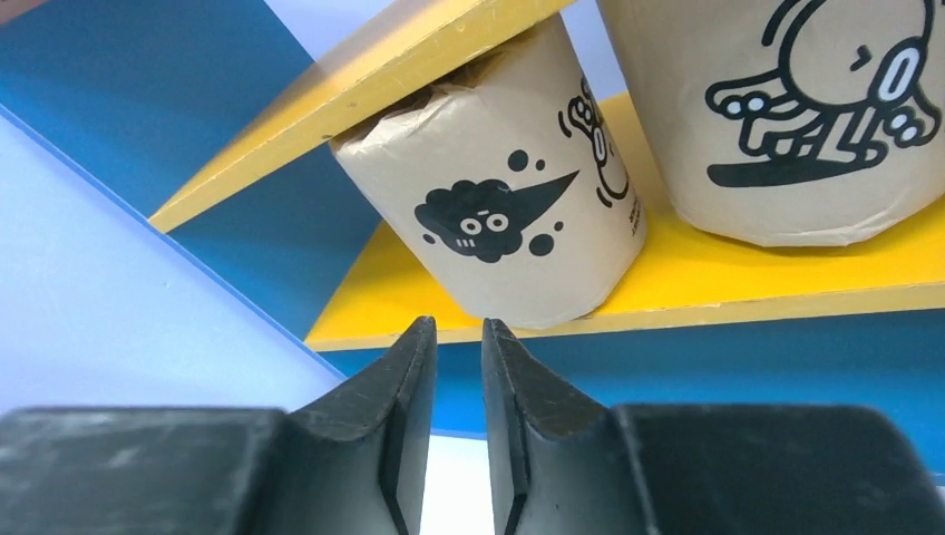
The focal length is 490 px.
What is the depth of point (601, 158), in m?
0.192
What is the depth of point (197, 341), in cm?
45.7
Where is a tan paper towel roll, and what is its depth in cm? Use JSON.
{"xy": [487, 169], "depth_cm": 16.8}
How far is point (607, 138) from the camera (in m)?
0.197
